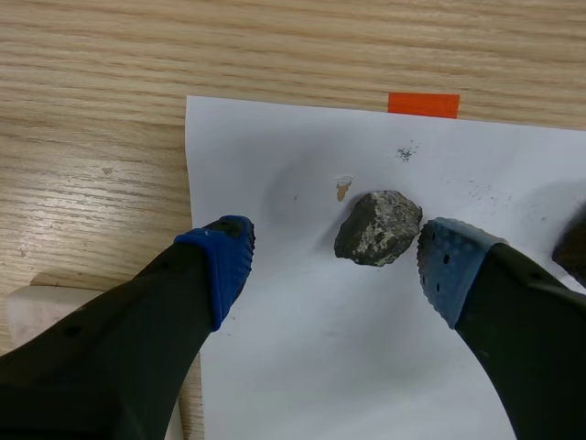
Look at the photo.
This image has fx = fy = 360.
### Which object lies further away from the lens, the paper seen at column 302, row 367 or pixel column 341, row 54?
I'd go with the paper seen at column 302, row 367.

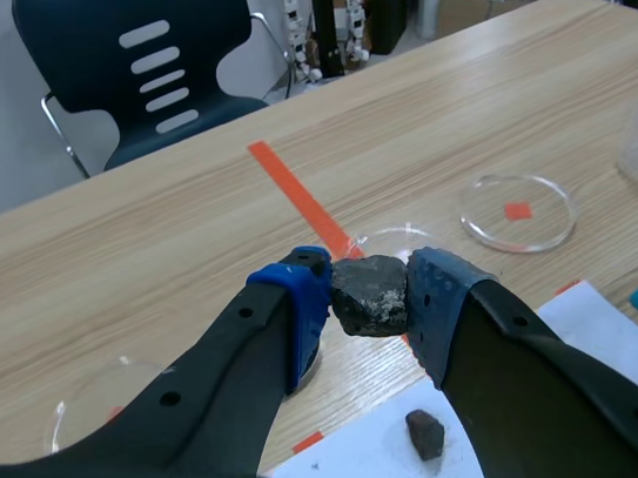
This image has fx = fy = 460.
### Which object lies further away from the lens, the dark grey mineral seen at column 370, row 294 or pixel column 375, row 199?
I'd go with pixel column 375, row 199.

